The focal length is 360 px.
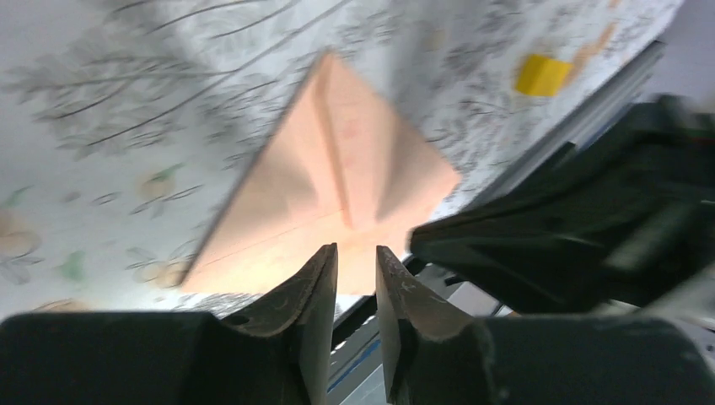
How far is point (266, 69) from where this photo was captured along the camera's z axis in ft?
0.398

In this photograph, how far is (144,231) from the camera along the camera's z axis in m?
0.124

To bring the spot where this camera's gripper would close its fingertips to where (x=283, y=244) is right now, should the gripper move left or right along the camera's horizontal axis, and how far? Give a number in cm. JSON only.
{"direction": "left", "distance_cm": 3.5}

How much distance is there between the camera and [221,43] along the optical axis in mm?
107

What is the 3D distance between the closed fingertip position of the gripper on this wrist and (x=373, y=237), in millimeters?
84

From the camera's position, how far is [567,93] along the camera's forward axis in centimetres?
32.8

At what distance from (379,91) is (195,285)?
11.7cm

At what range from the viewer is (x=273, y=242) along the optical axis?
0.171 metres

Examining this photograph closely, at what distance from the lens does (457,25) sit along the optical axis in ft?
0.569

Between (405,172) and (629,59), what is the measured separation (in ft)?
1.178

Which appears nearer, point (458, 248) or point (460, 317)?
point (460, 317)

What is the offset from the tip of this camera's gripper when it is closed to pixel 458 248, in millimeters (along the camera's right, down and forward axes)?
(53, 3, 36)

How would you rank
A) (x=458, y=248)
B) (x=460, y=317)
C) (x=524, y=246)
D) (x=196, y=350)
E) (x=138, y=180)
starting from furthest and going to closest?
(x=458, y=248) > (x=524, y=246) > (x=138, y=180) > (x=460, y=317) > (x=196, y=350)

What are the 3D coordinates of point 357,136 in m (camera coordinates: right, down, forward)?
(-0.001, -0.033, 0.170)

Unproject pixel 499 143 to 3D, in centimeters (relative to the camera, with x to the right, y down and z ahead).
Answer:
(11.2, -5.0, 28.8)

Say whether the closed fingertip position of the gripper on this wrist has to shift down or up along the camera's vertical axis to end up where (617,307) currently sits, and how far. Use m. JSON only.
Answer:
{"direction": "down", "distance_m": 0.021}

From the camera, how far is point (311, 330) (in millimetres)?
77

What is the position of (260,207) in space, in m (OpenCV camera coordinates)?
(-0.042, 0.001, 0.154)

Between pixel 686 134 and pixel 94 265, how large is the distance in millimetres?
207

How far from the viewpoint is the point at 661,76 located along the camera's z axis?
1.650 ft

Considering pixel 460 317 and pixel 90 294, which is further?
pixel 90 294

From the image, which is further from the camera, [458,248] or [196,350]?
[458,248]

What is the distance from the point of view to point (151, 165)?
0.113m

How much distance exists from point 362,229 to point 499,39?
5.32 inches

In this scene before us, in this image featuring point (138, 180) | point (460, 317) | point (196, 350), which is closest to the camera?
point (196, 350)

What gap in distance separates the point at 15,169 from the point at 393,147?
0.149m

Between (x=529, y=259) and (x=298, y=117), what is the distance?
4.78 inches
